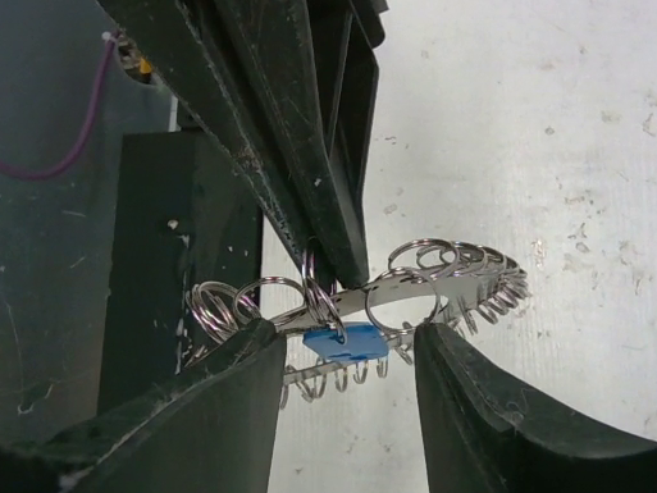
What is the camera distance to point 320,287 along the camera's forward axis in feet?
0.501

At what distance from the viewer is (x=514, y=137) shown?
455 mm

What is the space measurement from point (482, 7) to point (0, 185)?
18.65 inches

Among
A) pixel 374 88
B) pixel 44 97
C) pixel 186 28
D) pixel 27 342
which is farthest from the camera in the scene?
pixel 44 97

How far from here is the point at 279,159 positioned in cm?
14.3

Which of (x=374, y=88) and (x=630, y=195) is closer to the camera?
(x=374, y=88)

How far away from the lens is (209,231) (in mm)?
487

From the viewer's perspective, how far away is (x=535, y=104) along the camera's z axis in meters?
0.458

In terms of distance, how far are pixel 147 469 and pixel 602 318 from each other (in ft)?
1.372

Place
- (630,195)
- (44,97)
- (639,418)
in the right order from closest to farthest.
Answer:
1. (639,418)
2. (630,195)
3. (44,97)

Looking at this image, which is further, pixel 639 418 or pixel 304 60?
pixel 639 418

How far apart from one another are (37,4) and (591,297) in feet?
1.951

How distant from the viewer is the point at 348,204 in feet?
0.510

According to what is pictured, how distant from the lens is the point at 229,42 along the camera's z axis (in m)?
0.136

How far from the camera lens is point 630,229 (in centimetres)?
42.0

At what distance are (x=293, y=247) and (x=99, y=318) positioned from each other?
0.393m

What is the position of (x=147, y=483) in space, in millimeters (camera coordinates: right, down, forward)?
(-19, 25, 59)

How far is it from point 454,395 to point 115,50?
0.552 m

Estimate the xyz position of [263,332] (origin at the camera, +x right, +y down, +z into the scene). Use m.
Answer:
(-0.015, 0.020, 0.133)

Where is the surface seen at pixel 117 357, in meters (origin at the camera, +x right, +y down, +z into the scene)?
(-0.178, 0.095, 0.476)

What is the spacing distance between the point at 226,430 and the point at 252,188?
7.0cm

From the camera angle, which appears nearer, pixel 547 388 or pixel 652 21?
pixel 547 388

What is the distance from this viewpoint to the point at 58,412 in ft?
1.567
